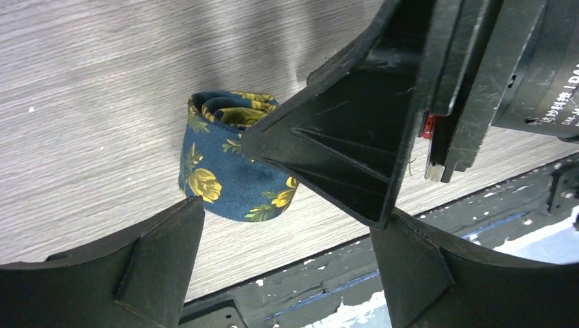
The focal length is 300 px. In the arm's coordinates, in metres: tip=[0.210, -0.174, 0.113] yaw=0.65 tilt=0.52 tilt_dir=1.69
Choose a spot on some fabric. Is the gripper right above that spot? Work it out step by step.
Fabric: pixel (246, 190)
Going straight down, the gripper lands at: (251, 137)
Error right in the picture ≈ -0.014 m
Error up in the picture ≈ -0.009 m
Picture right, in the arm's axes = (cos(yaw), sin(yaw)) = (cos(0.65), sin(0.65)) = (0.796, 0.605)
Picture up, in the arm's axes = (-sin(yaw), cos(yaw)) = (-0.605, 0.796)
Move = error right * picture right + error up * picture up = -0.014 * (0.796, 0.605) + (-0.009) * (-0.605, 0.796) = (-0.006, -0.016) m
Target = tip + move = (0.210, -0.174) + (-0.006, -0.016) = (0.204, -0.190) m
Length of the move = sqrt((-0.006)^2 + (-0.016)^2) = 0.017 m
Lined up (within 0.02 m)? 0.017 < 0.02, so yes
